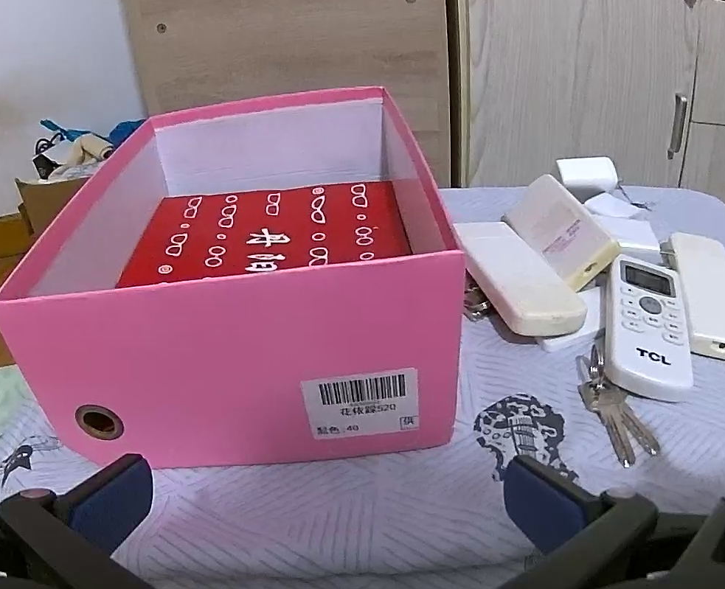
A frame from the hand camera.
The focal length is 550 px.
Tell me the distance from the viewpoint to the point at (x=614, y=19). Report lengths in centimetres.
68.5

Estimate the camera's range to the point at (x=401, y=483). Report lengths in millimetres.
250

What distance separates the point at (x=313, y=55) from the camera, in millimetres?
743

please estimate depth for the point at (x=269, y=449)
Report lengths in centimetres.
25.2

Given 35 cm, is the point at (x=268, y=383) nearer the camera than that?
Yes

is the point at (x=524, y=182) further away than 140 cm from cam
No

